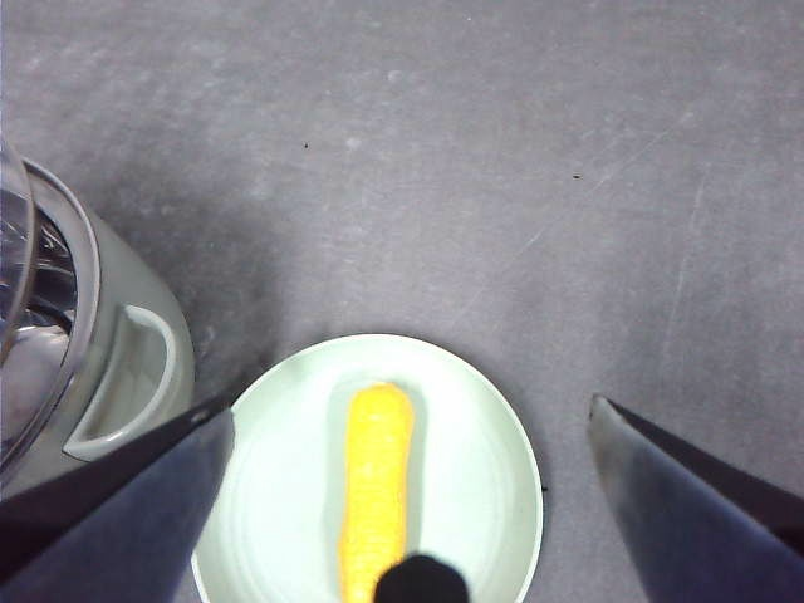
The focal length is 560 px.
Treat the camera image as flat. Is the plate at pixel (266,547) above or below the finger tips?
Below

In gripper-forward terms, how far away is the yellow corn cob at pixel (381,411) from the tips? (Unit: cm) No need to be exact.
17 centimetres

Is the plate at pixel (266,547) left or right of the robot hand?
Left

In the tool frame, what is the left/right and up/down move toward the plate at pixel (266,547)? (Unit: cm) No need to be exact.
8 centimetres to the left and 18 centimetres down

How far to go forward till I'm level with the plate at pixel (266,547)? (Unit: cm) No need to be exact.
14 centimetres

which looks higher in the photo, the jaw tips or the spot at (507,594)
The jaw tips

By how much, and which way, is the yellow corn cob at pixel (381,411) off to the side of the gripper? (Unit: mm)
17 millimetres to the left

